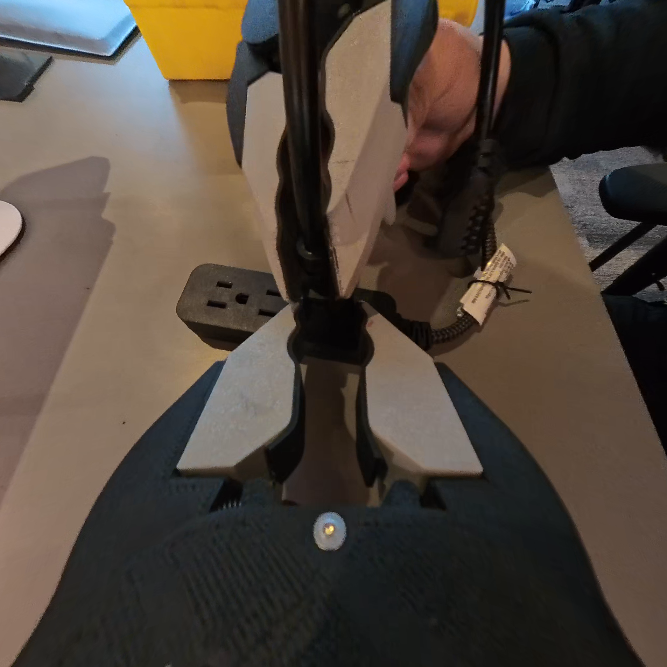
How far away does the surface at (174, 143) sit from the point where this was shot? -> roughly 239 millimeters
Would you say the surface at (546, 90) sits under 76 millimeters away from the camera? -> no
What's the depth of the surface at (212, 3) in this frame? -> roughly 224 millimeters
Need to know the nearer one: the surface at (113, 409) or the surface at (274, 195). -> the surface at (274, 195)
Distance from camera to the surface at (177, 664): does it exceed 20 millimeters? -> yes
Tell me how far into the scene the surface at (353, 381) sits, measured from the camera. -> roughly 163 millimeters
